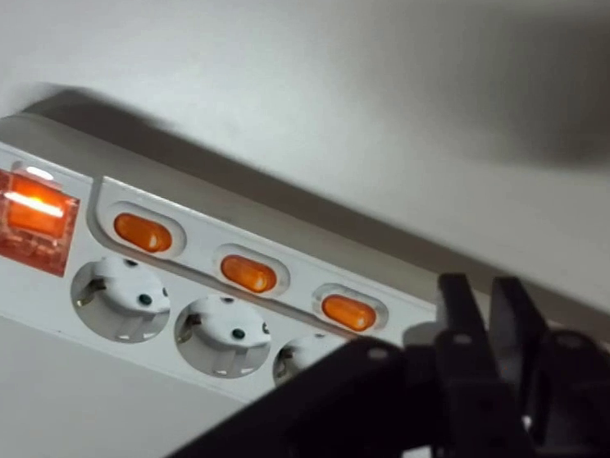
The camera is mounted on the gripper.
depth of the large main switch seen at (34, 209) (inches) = 9.4
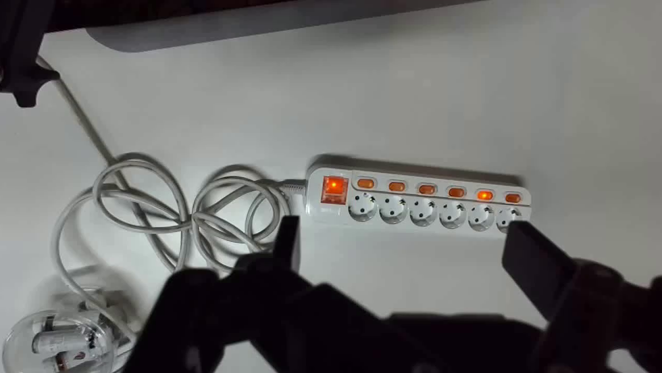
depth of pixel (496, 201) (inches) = 20.8
